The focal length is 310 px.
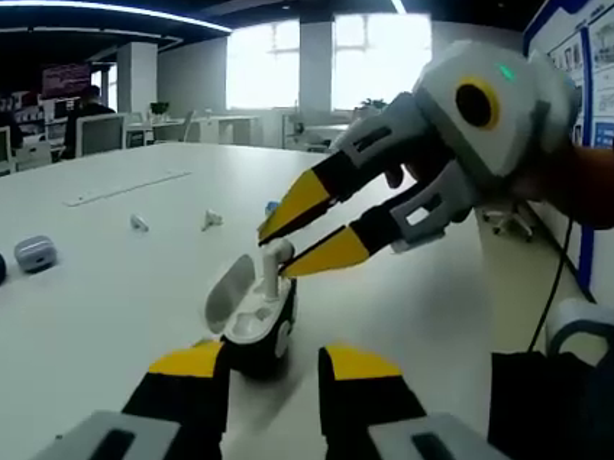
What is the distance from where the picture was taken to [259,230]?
165 millimetres

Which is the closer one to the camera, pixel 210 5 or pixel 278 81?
pixel 210 5

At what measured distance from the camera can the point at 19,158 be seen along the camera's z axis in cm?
169.7

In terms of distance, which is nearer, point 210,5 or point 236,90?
point 210,5

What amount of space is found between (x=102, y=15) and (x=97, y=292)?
550.1 centimetres

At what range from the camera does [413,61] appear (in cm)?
392.5

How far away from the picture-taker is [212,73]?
534.1cm

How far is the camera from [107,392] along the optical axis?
0.125 metres

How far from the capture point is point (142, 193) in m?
0.473

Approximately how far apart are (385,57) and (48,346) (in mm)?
4981

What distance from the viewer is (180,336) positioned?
0.596 feet

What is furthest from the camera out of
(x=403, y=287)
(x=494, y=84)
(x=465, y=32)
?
(x=465, y=32)

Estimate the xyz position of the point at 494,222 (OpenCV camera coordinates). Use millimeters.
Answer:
(1792, -35, 2517)

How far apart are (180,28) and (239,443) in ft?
21.183

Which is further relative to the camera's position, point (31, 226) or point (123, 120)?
point (123, 120)

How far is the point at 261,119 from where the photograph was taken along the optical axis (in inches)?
189.38

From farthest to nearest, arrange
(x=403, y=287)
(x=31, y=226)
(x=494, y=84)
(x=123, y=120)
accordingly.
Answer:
1. (x=123, y=120)
2. (x=31, y=226)
3. (x=403, y=287)
4. (x=494, y=84)

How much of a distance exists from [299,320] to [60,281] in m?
0.217

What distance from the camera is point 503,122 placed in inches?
4.69

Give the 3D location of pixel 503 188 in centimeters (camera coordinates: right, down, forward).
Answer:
(11.4, -2.1, 14.9)

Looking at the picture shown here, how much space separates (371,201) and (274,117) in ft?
15.444

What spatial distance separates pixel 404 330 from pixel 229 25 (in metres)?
6.219

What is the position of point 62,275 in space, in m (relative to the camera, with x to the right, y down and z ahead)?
(-0.226, 0.049, 0.218)
